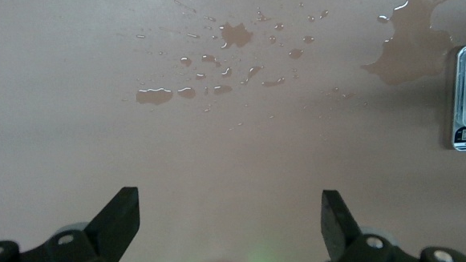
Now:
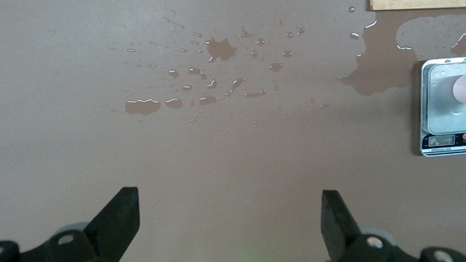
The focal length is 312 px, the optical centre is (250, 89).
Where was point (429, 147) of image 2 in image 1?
[462, 141]
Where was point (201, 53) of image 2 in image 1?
[215, 39]
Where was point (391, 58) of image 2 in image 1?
[423, 43]
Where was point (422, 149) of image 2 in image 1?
[454, 143]
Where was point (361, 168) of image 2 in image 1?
[386, 162]
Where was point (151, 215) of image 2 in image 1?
[165, 207]
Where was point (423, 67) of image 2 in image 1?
[460, 54]
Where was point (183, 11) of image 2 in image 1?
out of view
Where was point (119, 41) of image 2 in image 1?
[128, 26]
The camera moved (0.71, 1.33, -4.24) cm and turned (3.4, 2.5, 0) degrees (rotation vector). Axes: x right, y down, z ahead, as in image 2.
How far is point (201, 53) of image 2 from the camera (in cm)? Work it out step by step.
Same point in image 1: (215, 39)
Lens distortion: small
Without the rotation = (215, 39) rotated by (-3.4, -2.5, 0) degrees = (201, 58)
Parallax in y = 58 − 53 = 5 px, too small to triangulate
Depth ≈ 61.8 cm
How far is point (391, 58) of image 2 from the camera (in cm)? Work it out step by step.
Same point in image 1: (423, 43)
Lens distortion: small
Without the rotation = (423, 43) rotated by (-3.4, -2.5, 0) degrees = (405, 63)
Parallax in x = 405 − 391 = 14 px
Pixels from centre = 405 − 250 = 155 px
Depth = (focal length × move right − pixels from centre × move ahead) ÷ parallax = (312 × 0.71 − 155 × (-4.24)) ÷ 14 = (221.52 − (-657.2)) ÷ 14 = 878.72 ÷ 14 = 62.8 cm
